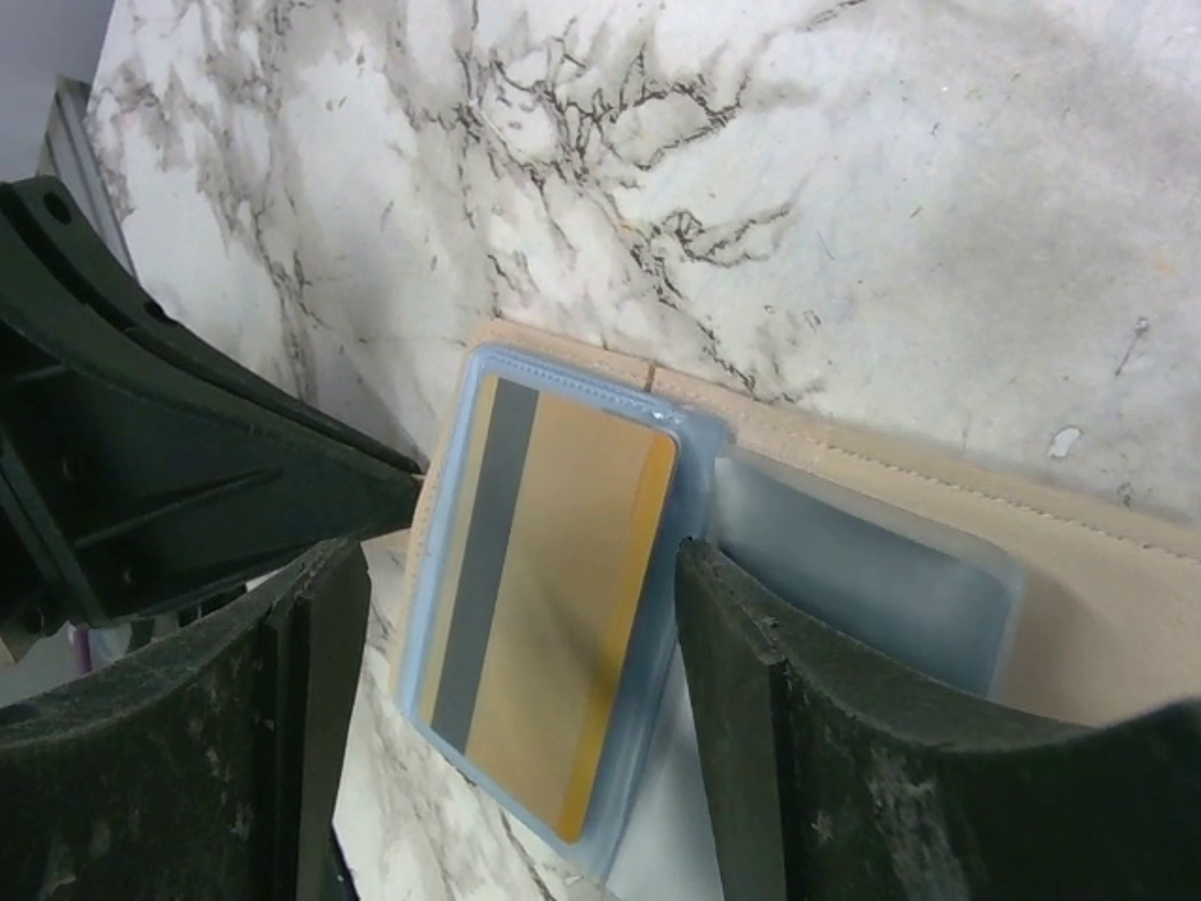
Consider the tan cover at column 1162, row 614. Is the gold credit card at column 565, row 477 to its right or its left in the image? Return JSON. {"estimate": "left"}
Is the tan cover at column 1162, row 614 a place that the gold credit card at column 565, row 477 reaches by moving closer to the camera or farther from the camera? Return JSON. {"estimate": "closer"}
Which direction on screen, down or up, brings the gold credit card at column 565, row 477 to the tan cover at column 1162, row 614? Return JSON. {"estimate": "down"}
